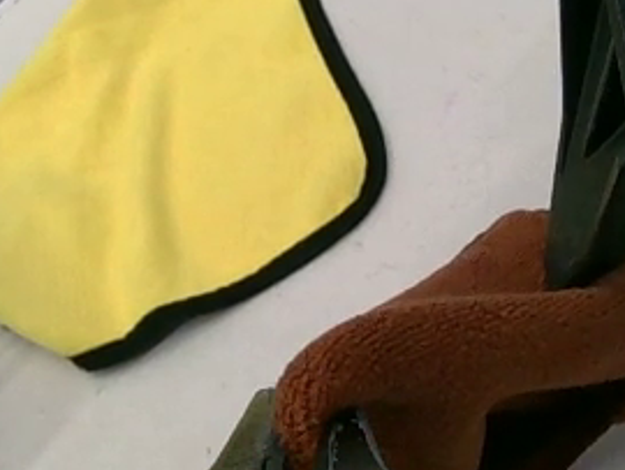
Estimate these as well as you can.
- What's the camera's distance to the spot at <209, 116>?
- 45.1 centimetres
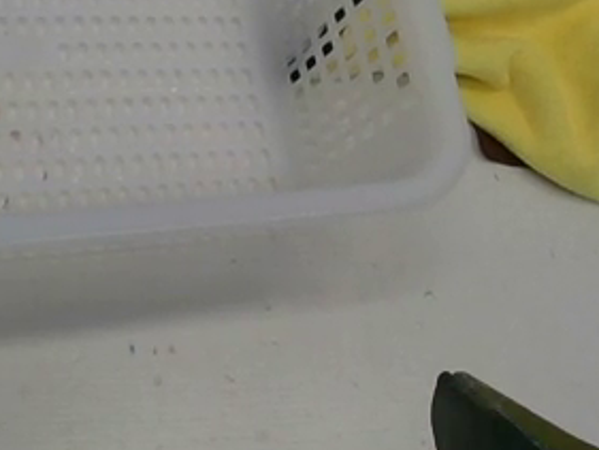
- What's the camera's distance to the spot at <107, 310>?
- 37.8 centimetres
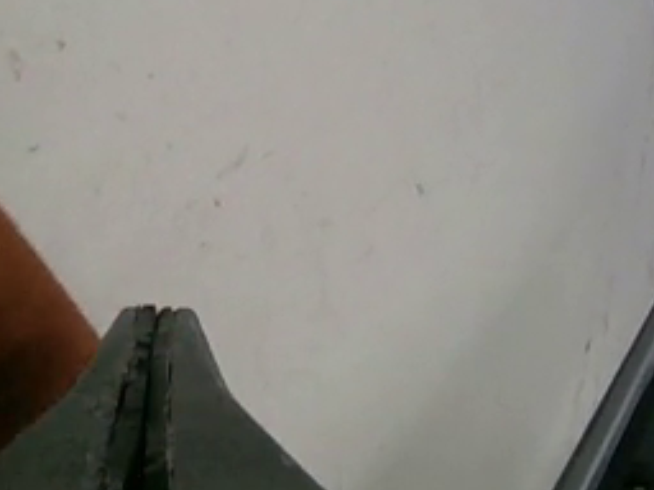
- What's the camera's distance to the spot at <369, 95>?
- 35.2 centimetres
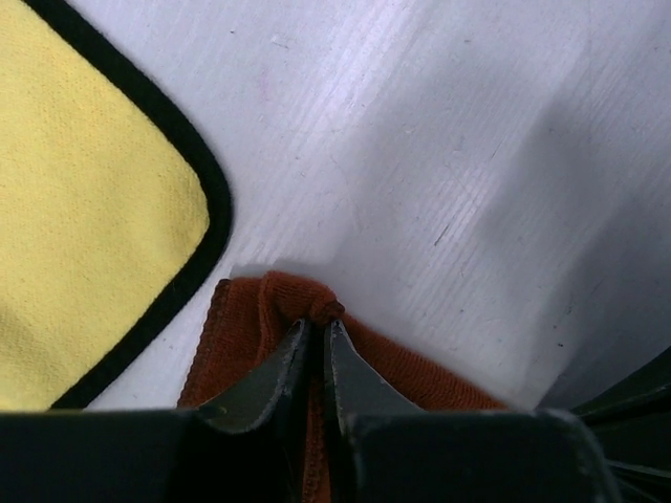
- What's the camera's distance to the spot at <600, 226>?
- 14.9 centimetres
